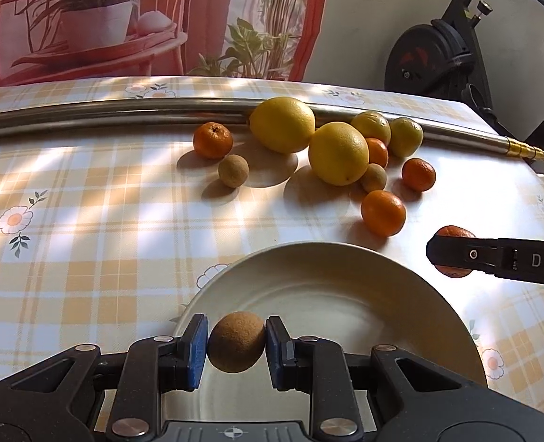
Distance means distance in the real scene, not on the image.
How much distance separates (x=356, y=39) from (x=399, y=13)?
0.242 meters

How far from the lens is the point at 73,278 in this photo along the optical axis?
203 mm

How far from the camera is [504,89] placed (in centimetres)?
110.0

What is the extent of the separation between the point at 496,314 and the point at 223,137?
0.286m

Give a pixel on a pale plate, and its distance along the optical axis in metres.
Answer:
(336, 279), 0.232 metres

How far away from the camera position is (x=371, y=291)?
23.2 centimetres

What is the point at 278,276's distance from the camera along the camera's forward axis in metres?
0.221

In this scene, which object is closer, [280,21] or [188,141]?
[188,141]

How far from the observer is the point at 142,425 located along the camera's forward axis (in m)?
0.056

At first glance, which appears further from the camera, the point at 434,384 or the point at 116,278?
the point at 116,278

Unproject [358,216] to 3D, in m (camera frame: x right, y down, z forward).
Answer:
(0.074, -0.004, 0.299)

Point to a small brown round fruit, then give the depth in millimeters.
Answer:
(236, 341), 131 millimeters

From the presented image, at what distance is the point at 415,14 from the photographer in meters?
1.298

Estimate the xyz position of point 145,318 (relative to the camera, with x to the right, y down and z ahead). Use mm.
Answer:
(-75, 58, 197)

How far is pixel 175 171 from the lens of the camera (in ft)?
0.963

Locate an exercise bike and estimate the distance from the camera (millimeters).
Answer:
(454, 42), 1003 millimeters

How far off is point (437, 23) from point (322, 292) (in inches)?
50.49

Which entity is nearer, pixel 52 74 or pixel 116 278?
pixel 116 278

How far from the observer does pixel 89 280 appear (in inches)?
8.06

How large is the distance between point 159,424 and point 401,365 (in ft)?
0.203
